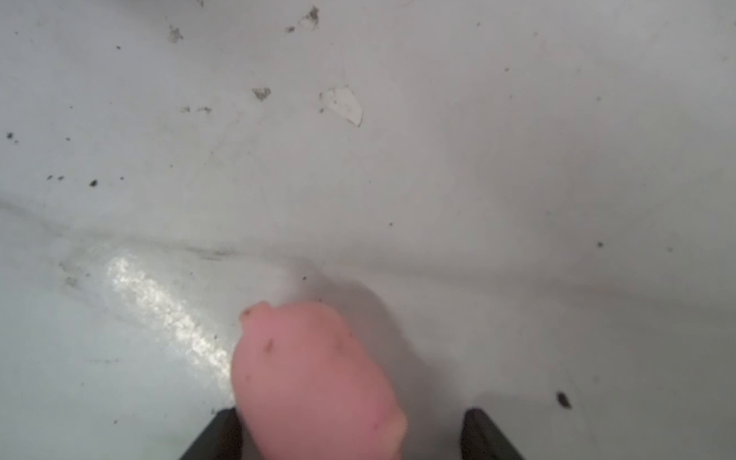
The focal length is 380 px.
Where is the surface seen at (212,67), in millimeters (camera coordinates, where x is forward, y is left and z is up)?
(100, 43, 42)

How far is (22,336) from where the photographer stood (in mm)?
96

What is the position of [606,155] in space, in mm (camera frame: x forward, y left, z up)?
(105, -64, 19)

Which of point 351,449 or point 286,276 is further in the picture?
point 286,276

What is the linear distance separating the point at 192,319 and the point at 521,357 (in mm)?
88

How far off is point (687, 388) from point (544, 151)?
0.224 feet

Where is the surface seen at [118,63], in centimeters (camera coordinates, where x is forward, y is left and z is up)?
(9.9, 7.0, 4.3)

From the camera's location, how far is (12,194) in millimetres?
97

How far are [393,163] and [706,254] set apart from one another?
0.086m

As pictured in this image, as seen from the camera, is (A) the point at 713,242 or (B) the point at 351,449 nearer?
(B) the point at 351,449

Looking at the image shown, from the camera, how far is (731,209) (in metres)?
0.106

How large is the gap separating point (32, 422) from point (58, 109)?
79 mm

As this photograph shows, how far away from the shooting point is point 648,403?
0.104 meters

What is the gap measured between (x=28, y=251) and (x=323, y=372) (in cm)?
8.7

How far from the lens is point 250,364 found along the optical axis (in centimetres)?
8.4

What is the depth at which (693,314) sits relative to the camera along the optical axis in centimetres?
10.5

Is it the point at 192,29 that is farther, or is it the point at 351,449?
the point at 192,29

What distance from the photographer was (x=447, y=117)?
10.3 centimetres

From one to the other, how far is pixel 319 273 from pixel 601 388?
0.079m

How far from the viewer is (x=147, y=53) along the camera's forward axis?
99 mm

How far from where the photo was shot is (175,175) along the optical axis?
99mm
